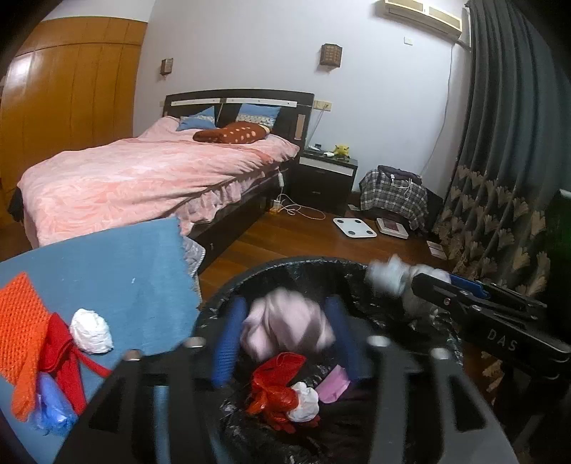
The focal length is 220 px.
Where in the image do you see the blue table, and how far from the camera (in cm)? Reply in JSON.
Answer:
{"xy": [117, 271], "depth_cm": 27.9}

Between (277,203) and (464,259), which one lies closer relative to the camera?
(464,259)

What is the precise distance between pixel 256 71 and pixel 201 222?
1.868 m

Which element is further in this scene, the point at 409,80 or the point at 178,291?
the point at 409,80

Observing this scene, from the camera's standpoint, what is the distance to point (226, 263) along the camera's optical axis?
3.641 feet

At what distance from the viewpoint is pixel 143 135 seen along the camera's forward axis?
179.8cm

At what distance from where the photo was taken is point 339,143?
73.38 inches

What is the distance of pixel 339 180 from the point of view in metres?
1.686

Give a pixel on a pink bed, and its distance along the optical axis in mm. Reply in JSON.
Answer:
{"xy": [143, 179], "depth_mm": 634}

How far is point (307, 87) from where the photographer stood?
5.560 feet

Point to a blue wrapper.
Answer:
(52, 403)

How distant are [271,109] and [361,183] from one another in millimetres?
1090

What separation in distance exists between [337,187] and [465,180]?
1.103m

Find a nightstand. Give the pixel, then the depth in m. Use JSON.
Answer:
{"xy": [327, 174], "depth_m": 1.690}

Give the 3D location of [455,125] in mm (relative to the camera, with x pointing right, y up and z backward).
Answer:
(1636, 1139, -1389)

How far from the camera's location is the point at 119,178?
1.899ft

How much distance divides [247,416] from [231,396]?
0.073 ft

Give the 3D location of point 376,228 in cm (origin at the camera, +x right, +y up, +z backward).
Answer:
(76.1, 12.0, -171.2)

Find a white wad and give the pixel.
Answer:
(91, 332)

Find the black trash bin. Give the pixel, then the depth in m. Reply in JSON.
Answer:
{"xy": [307, 265], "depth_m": 0.352}

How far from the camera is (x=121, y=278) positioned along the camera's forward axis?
271mm

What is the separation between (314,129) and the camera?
1877mm

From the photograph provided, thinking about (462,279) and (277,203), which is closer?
(462,279)
